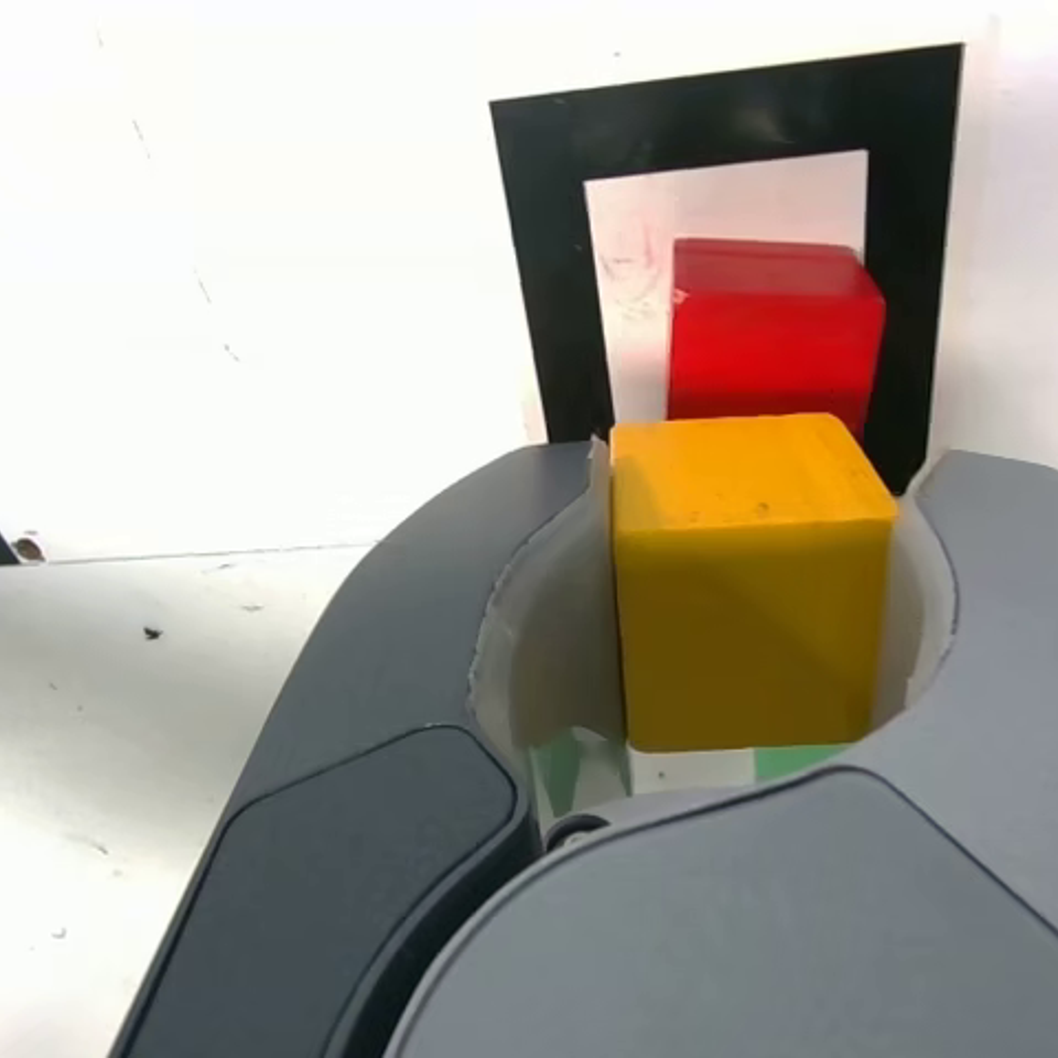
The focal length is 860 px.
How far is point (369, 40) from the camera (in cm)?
17.8
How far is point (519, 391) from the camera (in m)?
0.219
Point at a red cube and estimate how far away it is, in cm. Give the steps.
Pixel: (776, 320)
Opposite edges: (670, 331), (877, 343)
Size in the image = sqrt((877 - 670)**2 + (343 - 331)**2) = 207 px
Actual size ~ 4.0 cm
Depth = focal length * actual size / size in the image = 860 * 4.0 / 207 = 16.6 cm
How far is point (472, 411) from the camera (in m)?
0.223
